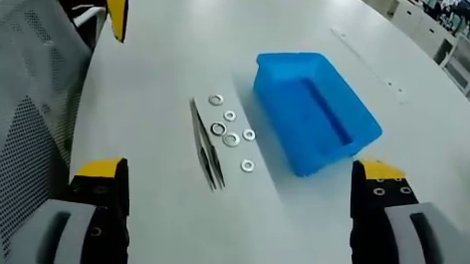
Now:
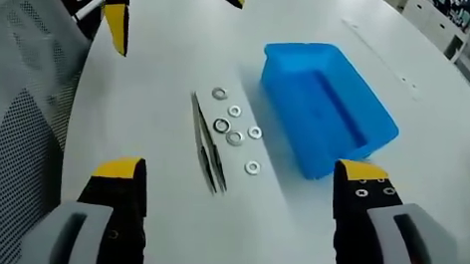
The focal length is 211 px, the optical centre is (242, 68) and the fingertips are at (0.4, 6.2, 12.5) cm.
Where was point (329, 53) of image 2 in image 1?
[317, 62]
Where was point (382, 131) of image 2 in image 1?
[367, 131]
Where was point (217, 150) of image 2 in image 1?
[215, 151]
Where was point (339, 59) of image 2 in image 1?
[326, 67]
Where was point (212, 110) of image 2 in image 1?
[209, 115]
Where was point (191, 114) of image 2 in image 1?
[190, 118]
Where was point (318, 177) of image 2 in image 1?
[307, 174]
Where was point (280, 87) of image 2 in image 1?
[271, 93]
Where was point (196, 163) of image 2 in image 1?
[196, 163]
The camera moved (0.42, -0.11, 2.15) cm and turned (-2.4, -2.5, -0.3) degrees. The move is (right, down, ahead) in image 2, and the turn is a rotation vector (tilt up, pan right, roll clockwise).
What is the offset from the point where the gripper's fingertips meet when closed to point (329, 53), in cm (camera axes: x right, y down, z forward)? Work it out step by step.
Same point in image 1: (317, 62)
Lens distortion: small
Without the rotation = (317, 62) rotated by (2.4, 2.5, 0.3) degrees = (328, 53)
Shift in x = 328 - 329 = -1 px, too small to triangulate
Depth: about 29.5 cm
Right of the camera: about 13.0 cm
Down from the camera: about -2.2 cm
Offset = (right, down, depth) - fingertips = (13.0, -2.2, 29.5) - (0.4, 6.2, 12.5) = (12.6, -8.4, 17.0) cm
Would the fingertips close on that exact spot? no
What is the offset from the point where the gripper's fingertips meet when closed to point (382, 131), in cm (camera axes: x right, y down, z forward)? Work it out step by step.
Same point in image 1: (367, 131)
Lens distortion: too large to triangulate
Depth: about 20.5 cm
Right of the camera: about 17.0 cm
Down from the camera: about 7.6 cm
Offset = (right, down, depth) - fingertips = (17.0, 7.6, 20.5) - (0.4, 6.2, 12.5) = (16.6, 1.4, 8.0) cm
Would the fingertips close on that exact spot? no
